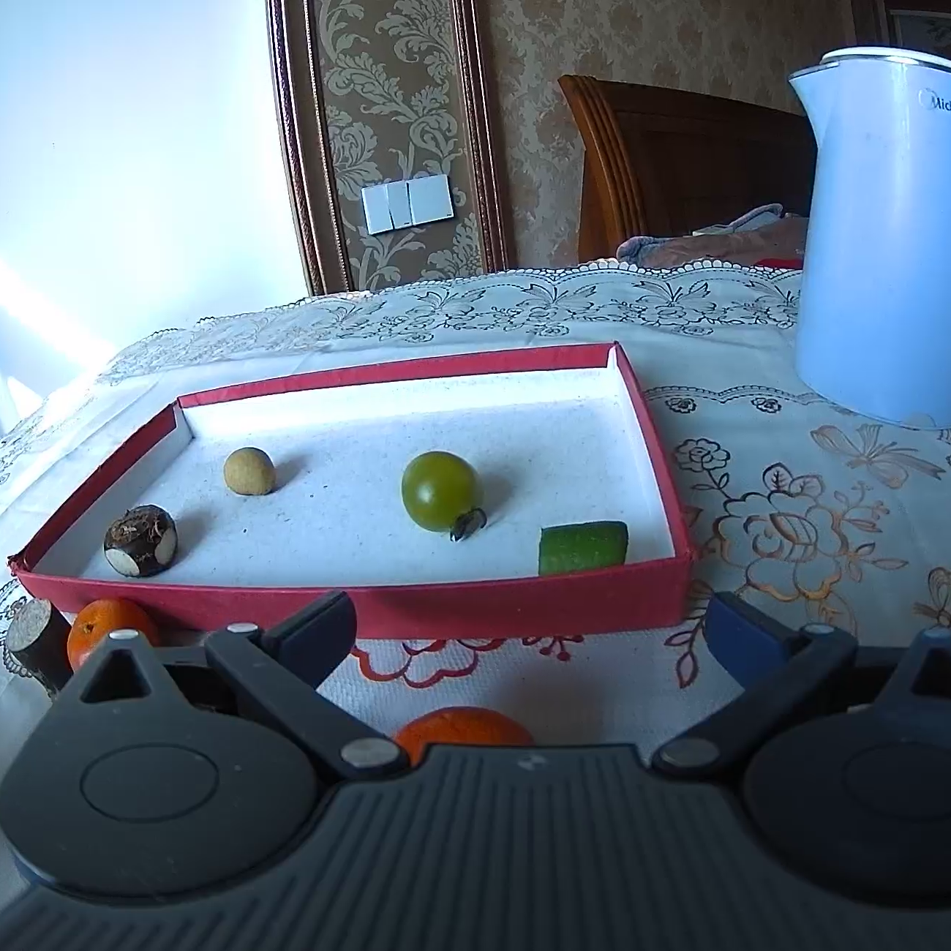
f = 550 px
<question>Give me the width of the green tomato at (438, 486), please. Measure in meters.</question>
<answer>Looks like 0.033 meters.</answer>
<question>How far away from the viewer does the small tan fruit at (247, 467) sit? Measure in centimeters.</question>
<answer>Estimated at 26.4 centimeters.</answer>
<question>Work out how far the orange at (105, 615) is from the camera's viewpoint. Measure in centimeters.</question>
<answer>Somewhere near 15.8 centimeters.</answer>
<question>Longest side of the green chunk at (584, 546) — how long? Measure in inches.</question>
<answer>close to 1.1 inches</answer>
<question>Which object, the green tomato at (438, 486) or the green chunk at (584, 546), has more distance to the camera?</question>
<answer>The green tomato is the farther one.</answer>
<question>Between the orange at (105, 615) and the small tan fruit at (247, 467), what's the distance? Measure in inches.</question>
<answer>About 4.8 inches, straight-line.</answer>
